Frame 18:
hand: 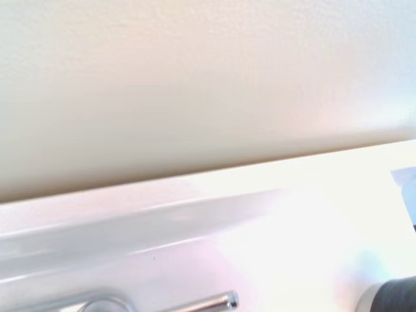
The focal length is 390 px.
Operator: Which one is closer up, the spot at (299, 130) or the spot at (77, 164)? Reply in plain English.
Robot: That would be the spot at (77, 164).
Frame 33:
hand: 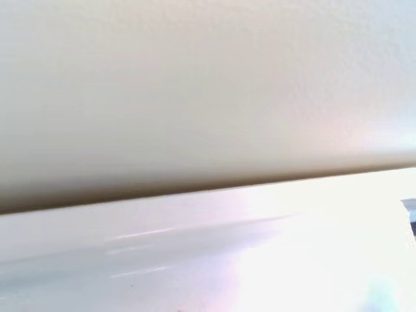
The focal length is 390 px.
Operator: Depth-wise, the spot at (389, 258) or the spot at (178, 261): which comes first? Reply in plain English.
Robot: The spot at (178, 261), by the look of it.
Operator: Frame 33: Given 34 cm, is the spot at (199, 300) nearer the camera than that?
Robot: Yes.
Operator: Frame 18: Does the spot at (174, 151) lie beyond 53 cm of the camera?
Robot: No.
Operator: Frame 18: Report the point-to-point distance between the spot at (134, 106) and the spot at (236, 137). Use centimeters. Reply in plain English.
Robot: They're about 7.1 cm apart.
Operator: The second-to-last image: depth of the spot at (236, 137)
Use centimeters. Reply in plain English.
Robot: Depth: 24.7 cm.
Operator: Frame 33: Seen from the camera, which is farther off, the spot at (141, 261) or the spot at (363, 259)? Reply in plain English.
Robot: The spot at (363, 259) is the farther one.
